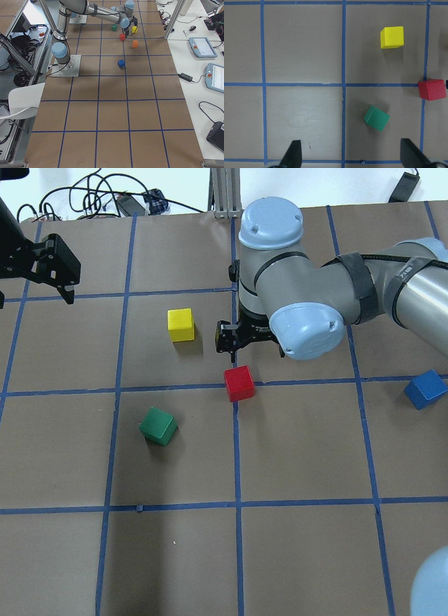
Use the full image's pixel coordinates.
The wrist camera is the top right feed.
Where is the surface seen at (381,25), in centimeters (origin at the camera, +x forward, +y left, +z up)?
(47.2, -12.9, 17.2)

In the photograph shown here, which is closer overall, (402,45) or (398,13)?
(402,45)

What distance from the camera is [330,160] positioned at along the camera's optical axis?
1.647 ft

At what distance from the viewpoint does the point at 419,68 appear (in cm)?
48.1

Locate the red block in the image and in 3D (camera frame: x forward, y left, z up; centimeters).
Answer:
(432, 89), at (43.6, -25.7, -1.4)

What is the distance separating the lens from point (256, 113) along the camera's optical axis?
0.493 m

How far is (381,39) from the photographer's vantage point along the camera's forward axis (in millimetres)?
461

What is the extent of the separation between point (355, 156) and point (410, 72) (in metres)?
0.306

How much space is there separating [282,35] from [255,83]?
165mm

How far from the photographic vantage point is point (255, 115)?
49.3cm

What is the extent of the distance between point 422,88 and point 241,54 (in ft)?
1.763

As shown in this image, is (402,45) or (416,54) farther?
(416,54)

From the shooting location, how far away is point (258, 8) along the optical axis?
470mm

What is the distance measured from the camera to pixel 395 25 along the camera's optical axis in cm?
47.2

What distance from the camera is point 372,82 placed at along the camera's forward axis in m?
0.484

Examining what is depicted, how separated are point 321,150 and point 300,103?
0.512 feet

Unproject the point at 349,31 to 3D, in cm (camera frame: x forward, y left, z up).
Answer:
(47.4, -3.6, 15.6)

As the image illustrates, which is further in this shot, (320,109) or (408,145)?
(320,109)
